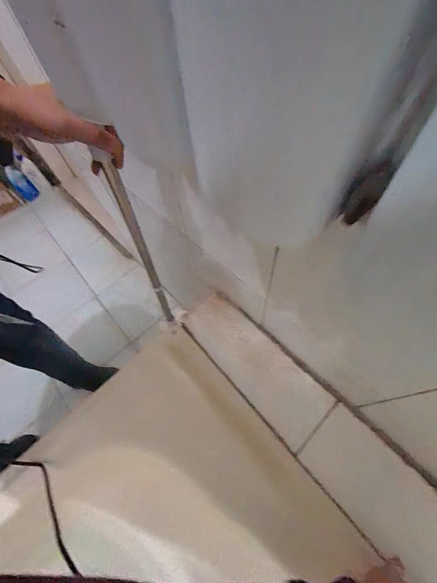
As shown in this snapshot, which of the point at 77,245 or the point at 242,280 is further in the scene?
the point at 77,245

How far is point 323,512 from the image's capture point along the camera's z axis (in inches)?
13.27

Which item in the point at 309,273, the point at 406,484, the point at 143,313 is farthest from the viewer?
the point at 143,313

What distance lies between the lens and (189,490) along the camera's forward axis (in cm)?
34.6

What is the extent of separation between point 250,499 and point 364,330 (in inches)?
10.96

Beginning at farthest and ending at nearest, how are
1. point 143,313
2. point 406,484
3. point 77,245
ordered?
point 77,245 → point 143,313 → point 406,484

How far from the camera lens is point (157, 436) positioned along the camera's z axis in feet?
1.28

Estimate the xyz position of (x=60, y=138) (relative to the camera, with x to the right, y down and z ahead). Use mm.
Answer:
(-183, -177, 277)

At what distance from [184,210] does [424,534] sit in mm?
566

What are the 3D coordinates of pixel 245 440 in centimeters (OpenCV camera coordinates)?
(4.2, 23.4, 38.7)

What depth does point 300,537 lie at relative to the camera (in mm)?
318

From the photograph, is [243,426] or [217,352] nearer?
[243,426]

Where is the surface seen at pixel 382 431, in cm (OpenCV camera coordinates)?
(25.0, 21.2, 37.5)

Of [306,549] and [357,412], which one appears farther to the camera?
[357,412]

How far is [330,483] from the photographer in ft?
1.17

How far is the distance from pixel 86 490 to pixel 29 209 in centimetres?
142.0

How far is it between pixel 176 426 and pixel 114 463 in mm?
99

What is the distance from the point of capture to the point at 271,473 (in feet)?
1.18

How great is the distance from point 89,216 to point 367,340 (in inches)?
58.65

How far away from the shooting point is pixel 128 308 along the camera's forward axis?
109.6cm

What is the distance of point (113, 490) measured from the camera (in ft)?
1.11

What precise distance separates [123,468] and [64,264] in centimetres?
107.9

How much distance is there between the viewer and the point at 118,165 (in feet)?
0.99
